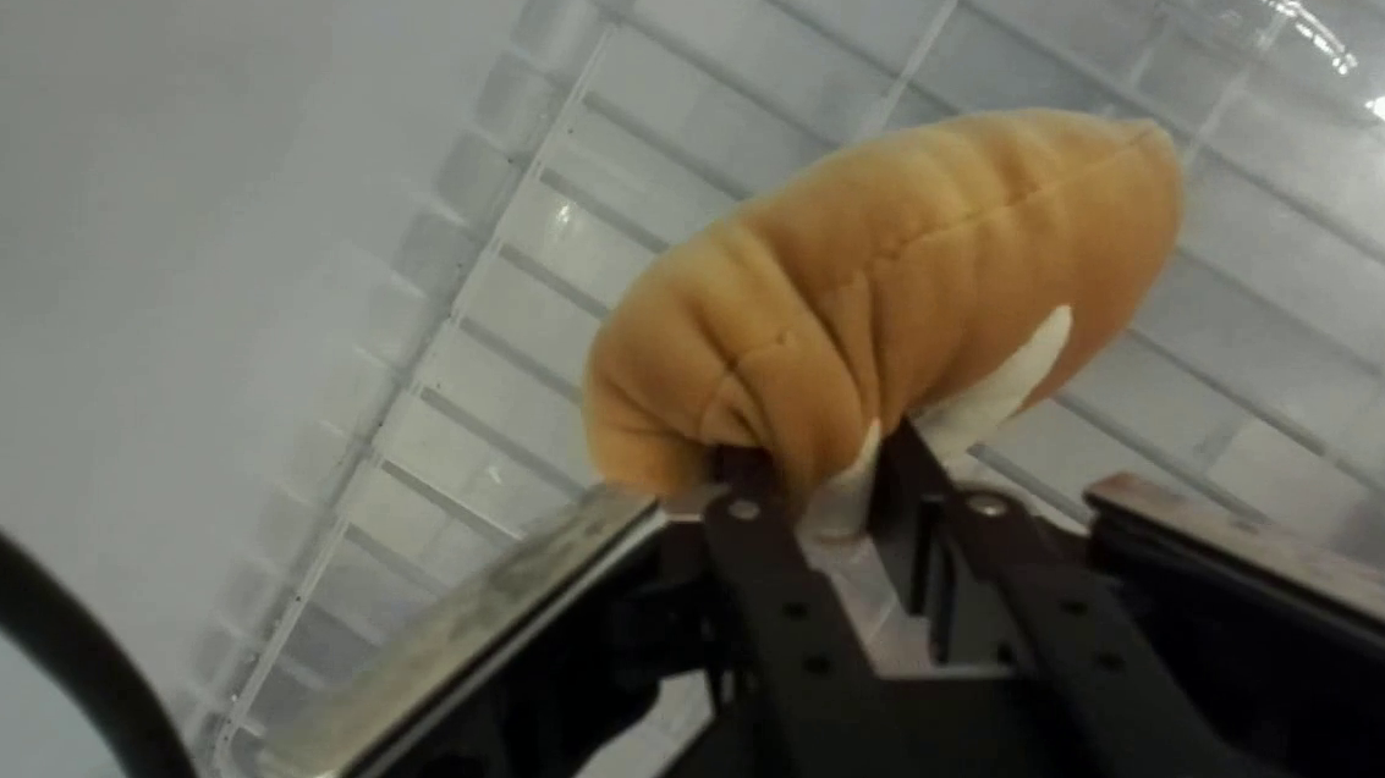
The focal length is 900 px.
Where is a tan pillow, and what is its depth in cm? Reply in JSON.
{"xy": [846, 302], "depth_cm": 14.1}
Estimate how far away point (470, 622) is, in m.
0.101
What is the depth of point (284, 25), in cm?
20.7
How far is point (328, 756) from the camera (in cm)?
8.2
